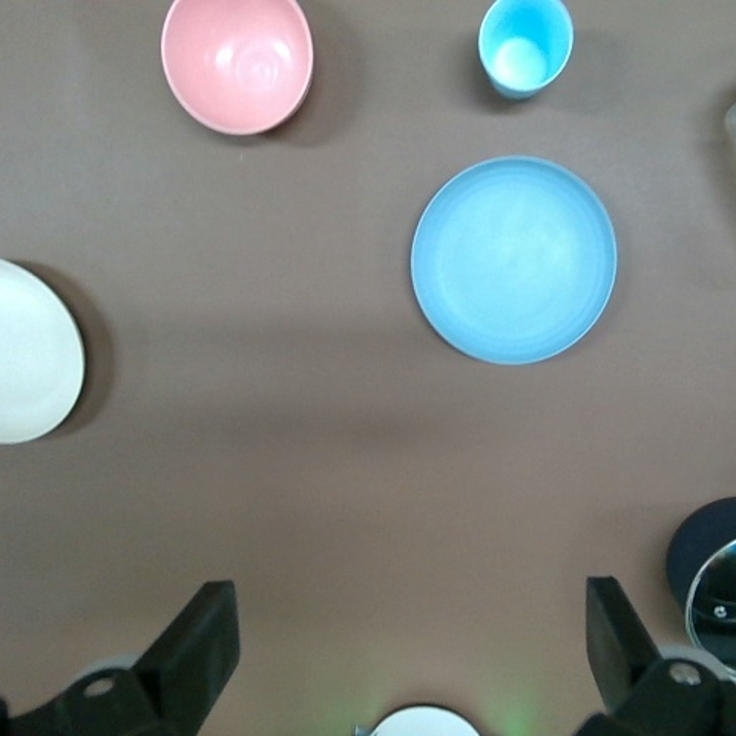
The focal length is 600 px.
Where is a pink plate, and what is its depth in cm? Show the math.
Location: (236, 54)
Edge pixels: (164, 67), (312, 67)
Apparent size = 312 - 164 = 148 px
True size ≈ 13.3 cm
Depth = focal length × true size / apparent size = 600 × 13.3 / 148 = 53.9 cm
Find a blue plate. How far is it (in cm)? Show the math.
Location: (515, 241)
Edge pixels: (513, 157), (513, 364)
Apparent size = 364 - 157 = 207 px
True size ≈ 20.4 cm
Depth = focal length × true size / apparent size = 600 × 20.4 / 207 = 59.1 cm
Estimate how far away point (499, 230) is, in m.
0.60
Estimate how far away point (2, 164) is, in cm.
60.6
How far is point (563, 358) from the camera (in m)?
0.62
